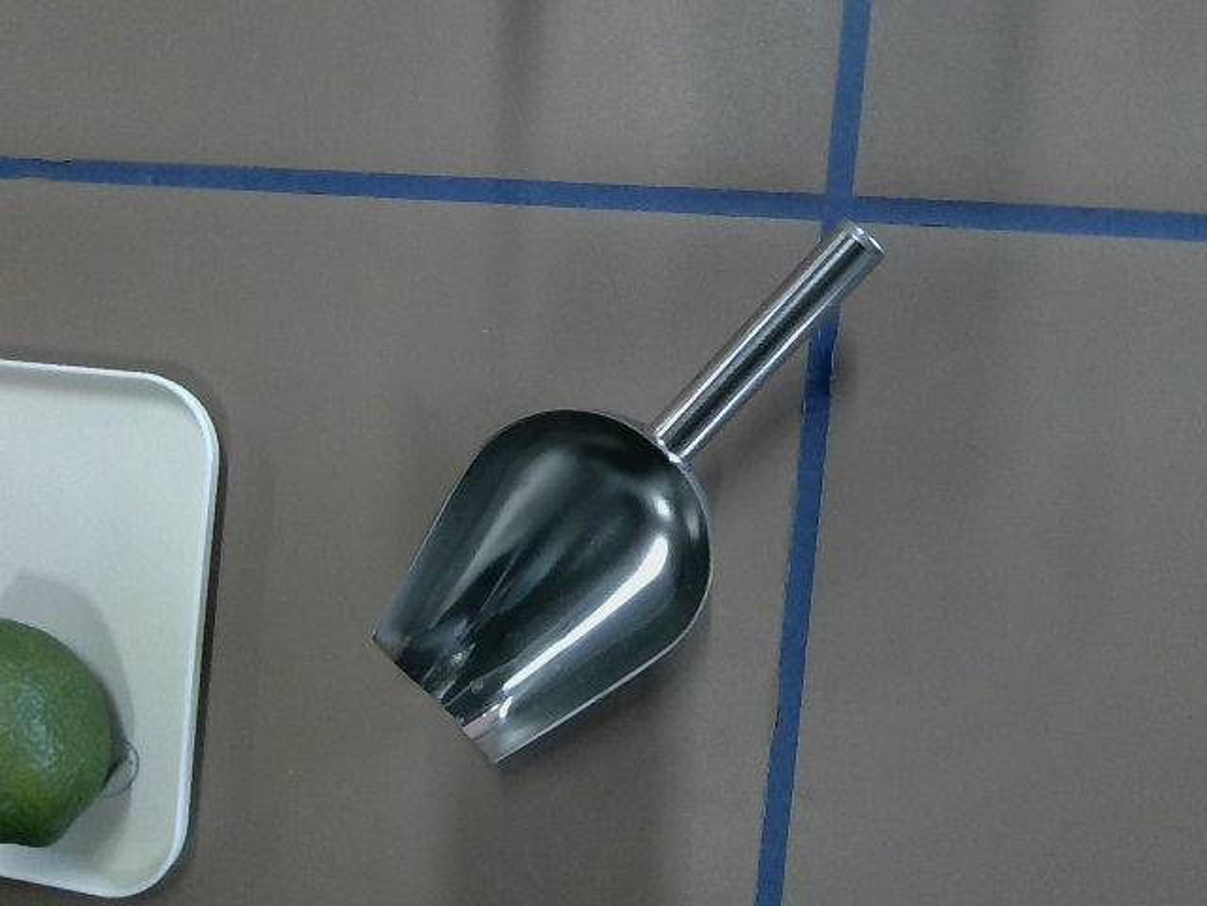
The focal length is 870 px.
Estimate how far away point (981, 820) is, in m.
0.326
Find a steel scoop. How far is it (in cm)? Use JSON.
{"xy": [559, 574], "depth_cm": 32.2}
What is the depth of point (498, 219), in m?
0.350
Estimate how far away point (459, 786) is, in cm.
35.8
